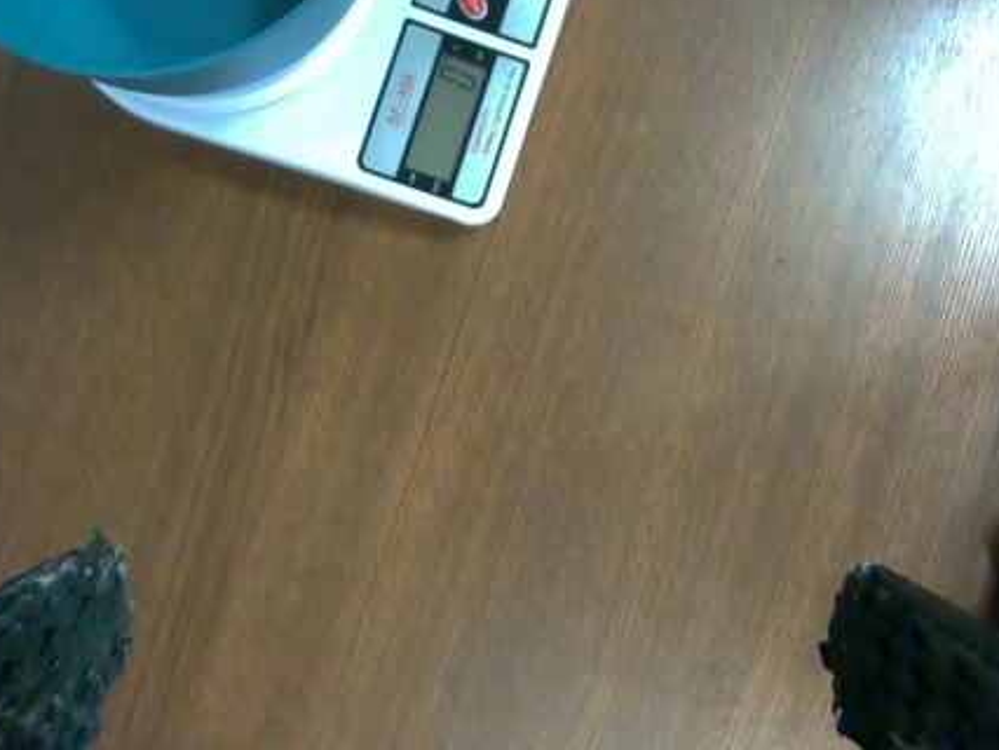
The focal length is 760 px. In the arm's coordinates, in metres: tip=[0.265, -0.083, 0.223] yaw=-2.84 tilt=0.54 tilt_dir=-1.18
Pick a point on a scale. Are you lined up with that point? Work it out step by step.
Scale: pixel (392, 116)
Spot straight below the gripper: (518, 451)
Error right in the image ≈ -0.052 m
Error up in the image ≈ 0.141 m
Image right, in the arm's axes = (cos(yaw), sin(yaw)) = (cos(-2.84), sin(-2.84)) = (-0.955, -0.297)
Image up, in the arm's axes = (-sin(yaw), cos(yaw)) = (0.297, -0.955)
Move = error right × image right + error up × image up = -0.052 × (-0.955, -0.297) + 0.141 × (0.297, -0.955) = (0.092, -0.119) m
Target = tip + move = (0.265, -0.083) + (0.092, -0.119) = (0.357, -0.202) m
Distance to move = √(0.092² + (-0.119)²) = 0.150 m
Lined up (within 0.02 m)? 0.150 ≥ 0.02, so no
